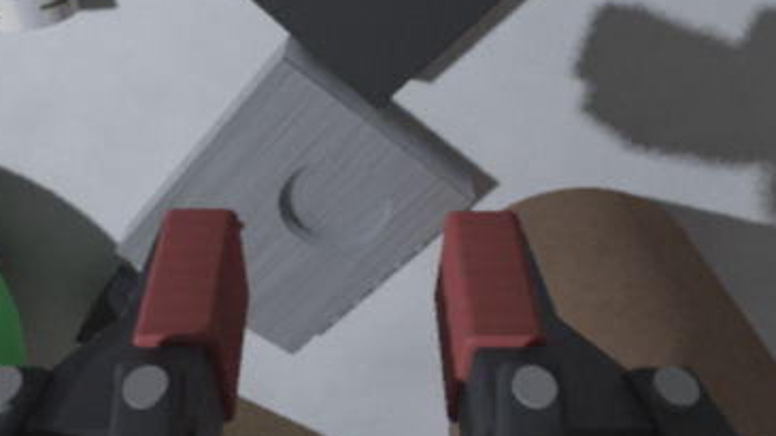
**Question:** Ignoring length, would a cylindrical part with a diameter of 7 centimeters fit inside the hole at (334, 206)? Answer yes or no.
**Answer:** No

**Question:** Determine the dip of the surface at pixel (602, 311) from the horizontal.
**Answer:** 87°

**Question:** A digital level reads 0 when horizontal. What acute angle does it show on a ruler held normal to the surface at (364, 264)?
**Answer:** 90°

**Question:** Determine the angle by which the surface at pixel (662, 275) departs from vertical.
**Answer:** 3°

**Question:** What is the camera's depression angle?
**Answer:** 53°

